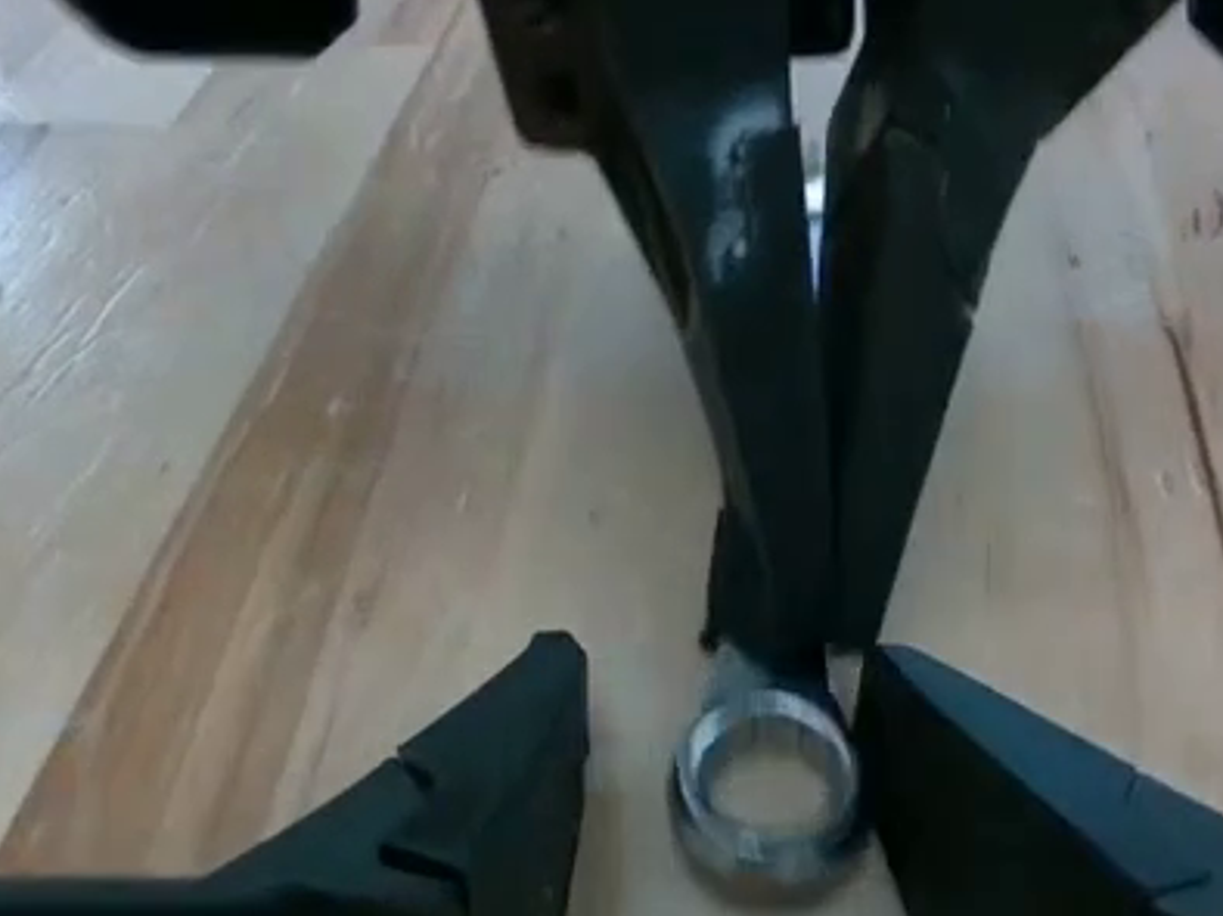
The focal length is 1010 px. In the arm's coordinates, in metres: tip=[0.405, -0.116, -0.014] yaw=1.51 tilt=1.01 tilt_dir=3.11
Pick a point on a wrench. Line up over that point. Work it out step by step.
Wrench: at (765, 799)
Where the gripper would land: (729, 691)
Offset right in the image ≈ 0.004 m
Offset up in the image ≈ -0.010 m
Image right, in the arm's axes = (cos(yaw), sin(yaw)) = (cos(1.51), sin(1.51)) = (0.061, 0.998)
Image up, in the arm's axes = (-sin(yaw), cos(yaw)) = (-0.998, 0.061)
Move = offset right · image right + offset up · image up = 0.004 · (0.061, 0.998) + (-0.010) · (-0.998, 0.061) = (0.010, 0.003) m
New position = tip + move = (0.405, -0.116) + (0.010, 0.003) = (0.415, -0.113) m
Length of the move = √(0.010² + 0.003²) = 0.010 m
Already lined up (within 0.02 m)? 0.010 < 0.02, so yes
